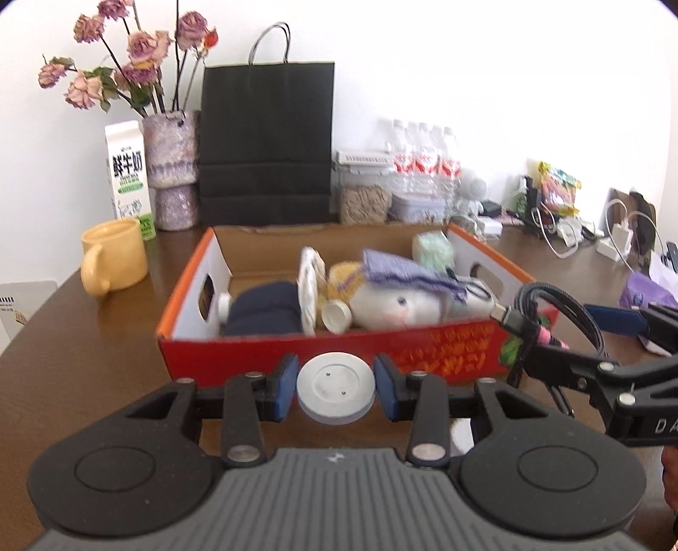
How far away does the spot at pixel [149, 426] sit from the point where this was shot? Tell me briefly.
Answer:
It's about 6.0 centimetres away.
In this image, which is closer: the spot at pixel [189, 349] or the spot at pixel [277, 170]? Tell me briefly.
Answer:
The spot at pixel [189, 349] is closer to the camera.
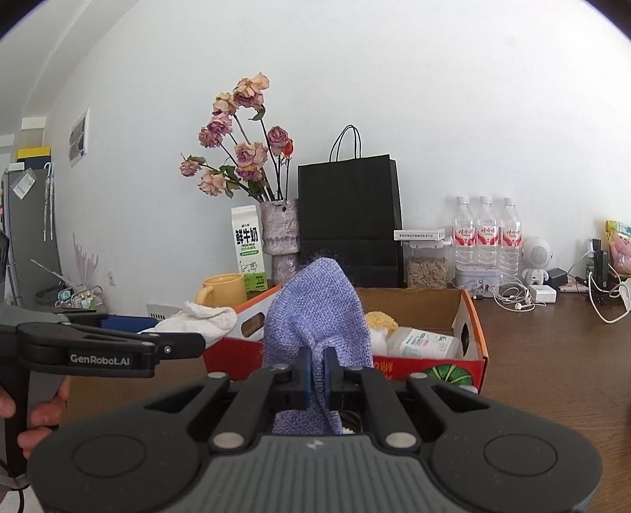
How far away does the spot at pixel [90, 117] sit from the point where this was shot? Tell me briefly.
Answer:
It's about 127.3 centimetres away.
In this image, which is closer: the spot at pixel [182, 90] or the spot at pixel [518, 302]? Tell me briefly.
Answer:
The spot at pixel [518, 302] is closer to the camera.
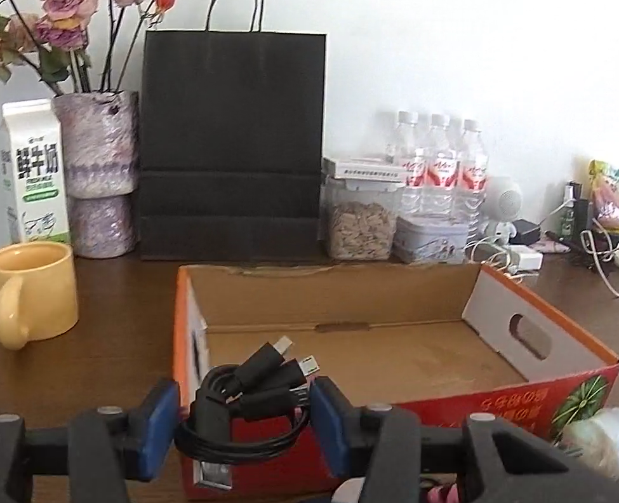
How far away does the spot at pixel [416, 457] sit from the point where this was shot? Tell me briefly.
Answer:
It's about 8.2 centimetres away.
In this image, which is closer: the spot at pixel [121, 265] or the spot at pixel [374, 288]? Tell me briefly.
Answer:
The spot at pixel [374, 288] is closer to the camera.
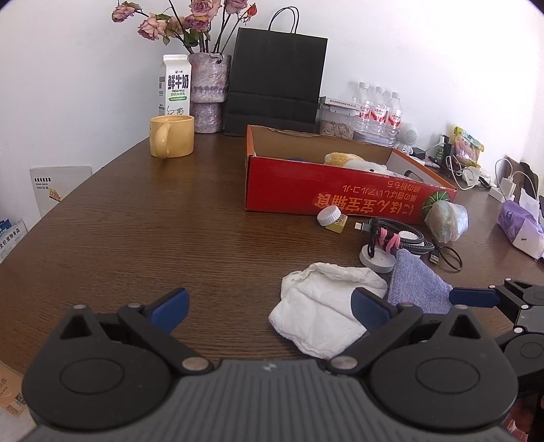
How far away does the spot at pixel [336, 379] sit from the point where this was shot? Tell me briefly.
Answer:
It's about 5.0 centimetres away.
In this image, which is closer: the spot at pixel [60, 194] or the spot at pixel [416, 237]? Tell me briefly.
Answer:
The spot at pixel [416, 237] is closer to the camera.
